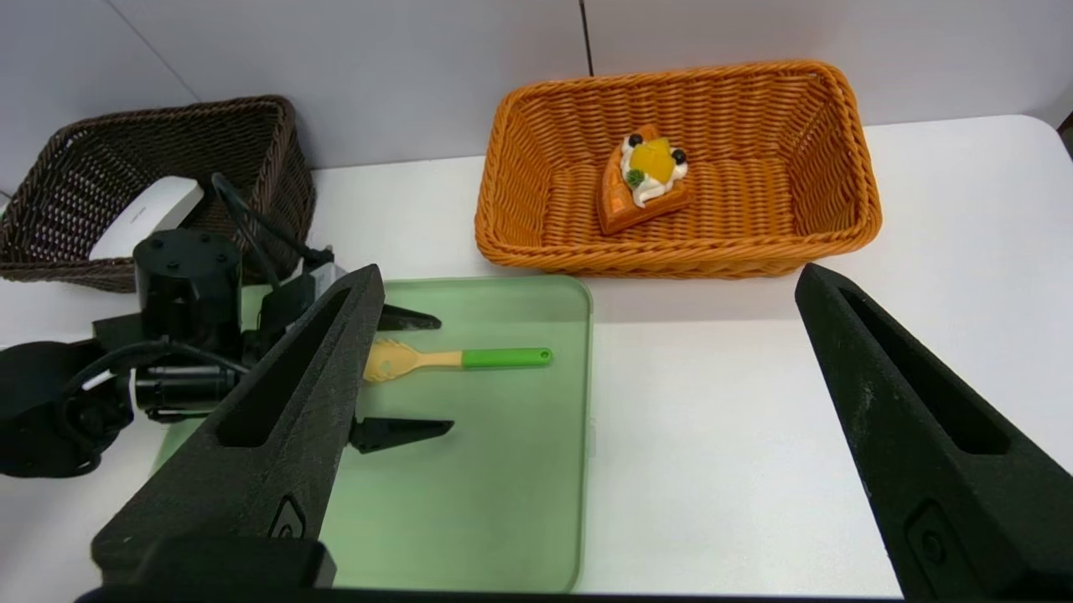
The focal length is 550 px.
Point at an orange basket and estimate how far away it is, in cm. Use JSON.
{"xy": [761, 120], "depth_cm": 48.7}
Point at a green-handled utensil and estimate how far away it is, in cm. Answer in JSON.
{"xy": [396, 358], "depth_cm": 47.5}
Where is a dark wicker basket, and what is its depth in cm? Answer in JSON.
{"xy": [117, 152], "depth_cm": 60.6}
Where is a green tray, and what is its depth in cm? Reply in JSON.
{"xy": [456, 507], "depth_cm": 41.4}
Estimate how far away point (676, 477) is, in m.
0.395
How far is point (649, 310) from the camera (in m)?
0.466
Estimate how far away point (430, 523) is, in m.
0.412
